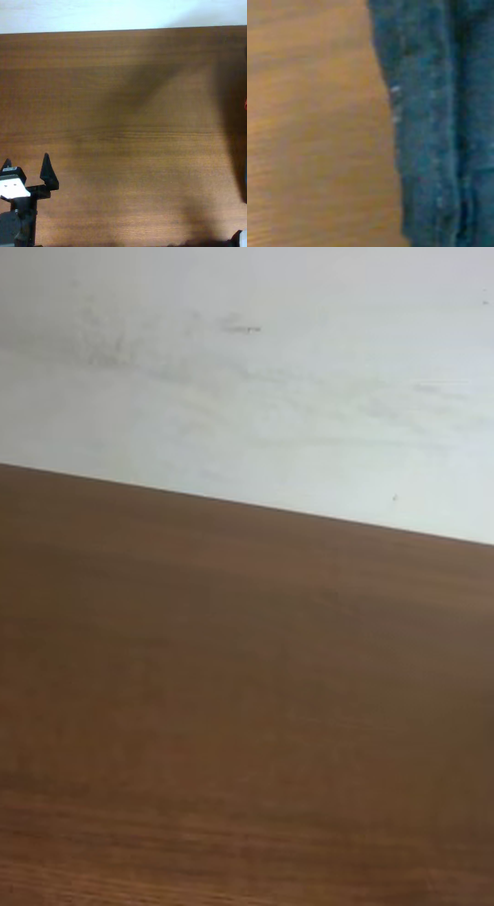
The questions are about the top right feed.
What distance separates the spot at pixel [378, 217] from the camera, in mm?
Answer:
Around 281 millimetres.
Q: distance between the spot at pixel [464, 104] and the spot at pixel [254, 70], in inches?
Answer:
5.4 inches
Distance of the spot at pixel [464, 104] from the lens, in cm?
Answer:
The depth is 26.6 centimetres.
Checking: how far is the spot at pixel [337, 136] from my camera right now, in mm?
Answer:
Approximately 301 millimetres.
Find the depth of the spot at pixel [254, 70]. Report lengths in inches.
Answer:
12.8 inches.
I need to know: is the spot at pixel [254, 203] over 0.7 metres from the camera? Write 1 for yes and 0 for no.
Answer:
0
